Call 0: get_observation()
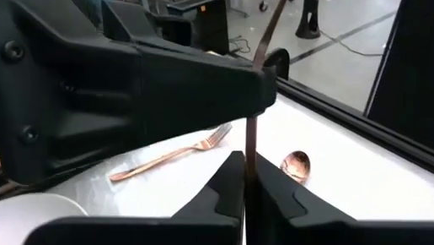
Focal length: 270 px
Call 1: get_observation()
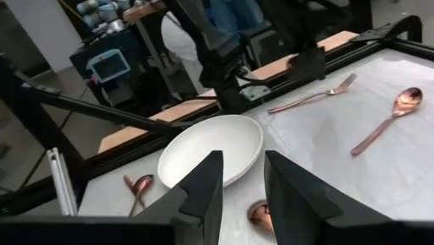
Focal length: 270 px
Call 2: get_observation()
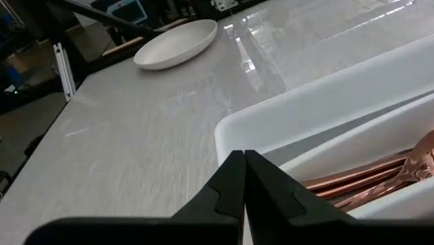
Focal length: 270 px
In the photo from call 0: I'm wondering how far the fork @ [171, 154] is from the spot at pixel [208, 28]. 203.3 cm.
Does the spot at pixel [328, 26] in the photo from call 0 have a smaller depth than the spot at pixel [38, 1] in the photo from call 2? No.
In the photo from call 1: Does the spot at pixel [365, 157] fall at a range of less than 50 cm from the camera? Yes.
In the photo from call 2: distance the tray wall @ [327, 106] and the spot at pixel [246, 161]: 19.1 cm.
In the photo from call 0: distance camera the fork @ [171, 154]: 38.8 cm.
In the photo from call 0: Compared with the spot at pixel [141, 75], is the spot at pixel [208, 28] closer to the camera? No.
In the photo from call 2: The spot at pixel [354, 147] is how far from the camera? 20.9 cm.
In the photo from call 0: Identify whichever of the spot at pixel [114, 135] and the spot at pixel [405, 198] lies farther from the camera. The spot at pixel [405, 198].
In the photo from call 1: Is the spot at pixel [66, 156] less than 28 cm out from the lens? No.
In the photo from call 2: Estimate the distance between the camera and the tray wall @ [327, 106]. 25.6 cm.
